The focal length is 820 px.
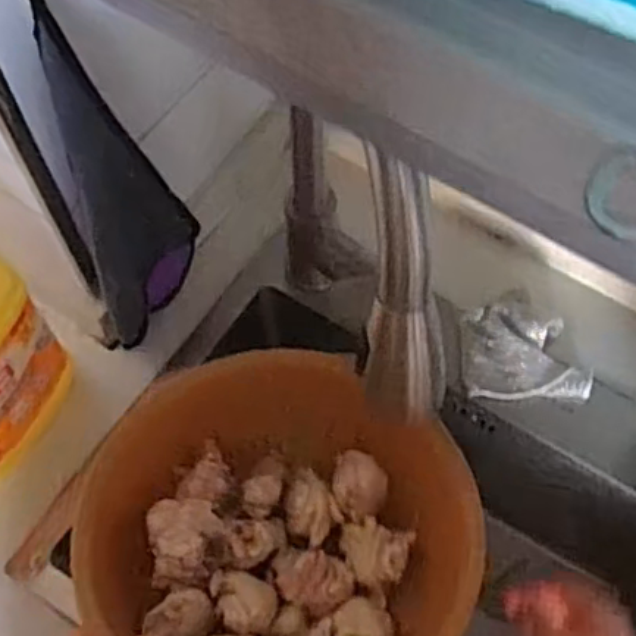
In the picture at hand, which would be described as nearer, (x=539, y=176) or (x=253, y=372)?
(x=539, y=176)

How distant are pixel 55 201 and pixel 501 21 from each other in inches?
15.76

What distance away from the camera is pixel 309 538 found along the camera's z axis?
1.767 ft

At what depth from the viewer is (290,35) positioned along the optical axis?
0.311 m

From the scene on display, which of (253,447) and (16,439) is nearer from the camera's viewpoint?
(253,447)

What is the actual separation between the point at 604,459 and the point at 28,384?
0.492 meters

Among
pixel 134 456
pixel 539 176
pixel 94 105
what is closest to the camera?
pixel 539 176

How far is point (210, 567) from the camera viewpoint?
51.1 cm

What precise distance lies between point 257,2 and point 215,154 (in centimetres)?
49.1

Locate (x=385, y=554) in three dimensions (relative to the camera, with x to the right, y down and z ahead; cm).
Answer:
(4.4, 15.2, 52.3)

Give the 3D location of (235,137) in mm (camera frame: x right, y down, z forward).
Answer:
(-80, -177, 815)

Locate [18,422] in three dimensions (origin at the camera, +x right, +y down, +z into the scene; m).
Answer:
(-0.238, 0.083, 0.669)

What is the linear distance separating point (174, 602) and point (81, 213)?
0.940 ft

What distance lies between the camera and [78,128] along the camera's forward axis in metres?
0.561

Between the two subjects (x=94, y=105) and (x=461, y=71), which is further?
(x=94, y=105)

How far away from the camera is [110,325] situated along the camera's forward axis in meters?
0.711

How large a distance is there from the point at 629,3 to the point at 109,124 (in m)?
0.402

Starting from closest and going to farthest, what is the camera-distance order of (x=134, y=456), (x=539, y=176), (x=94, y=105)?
(x=539, y=176), (x=134, y=456), (x=94, y=105)

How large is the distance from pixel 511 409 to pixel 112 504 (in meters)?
0.368

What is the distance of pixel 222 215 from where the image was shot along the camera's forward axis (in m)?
0.848

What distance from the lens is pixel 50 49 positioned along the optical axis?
51.3 cm

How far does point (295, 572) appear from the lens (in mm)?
523

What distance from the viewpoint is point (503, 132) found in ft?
0.924
